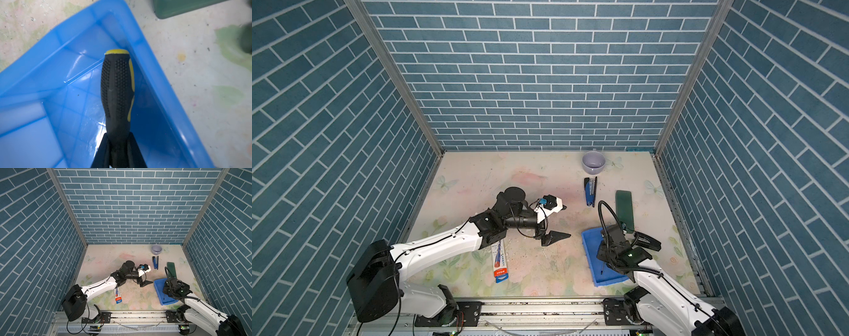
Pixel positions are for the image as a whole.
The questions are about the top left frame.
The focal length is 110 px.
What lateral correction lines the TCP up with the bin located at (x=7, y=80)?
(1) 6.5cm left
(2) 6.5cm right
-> (1)
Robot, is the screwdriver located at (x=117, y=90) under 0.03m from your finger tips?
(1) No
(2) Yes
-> (1)
